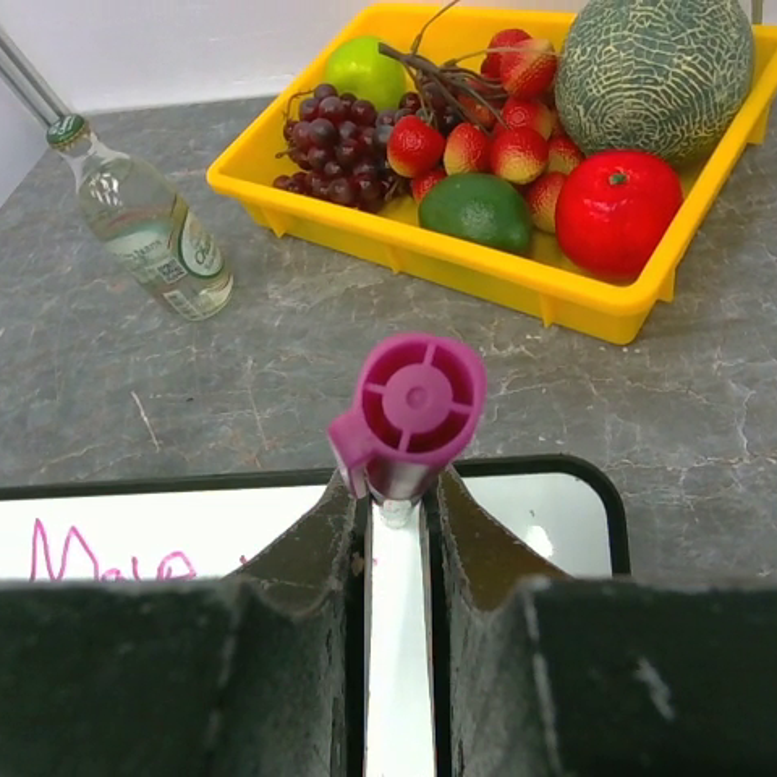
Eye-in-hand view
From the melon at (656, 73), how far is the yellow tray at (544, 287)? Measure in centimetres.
Roughly 14.1 centimetres

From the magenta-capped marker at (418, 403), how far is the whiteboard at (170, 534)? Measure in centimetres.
Roughly 20.2 centimetres

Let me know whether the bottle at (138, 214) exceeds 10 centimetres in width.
No

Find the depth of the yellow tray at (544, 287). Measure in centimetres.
Roughly 35.5 centimetres

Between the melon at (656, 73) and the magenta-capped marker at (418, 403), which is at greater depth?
The melon

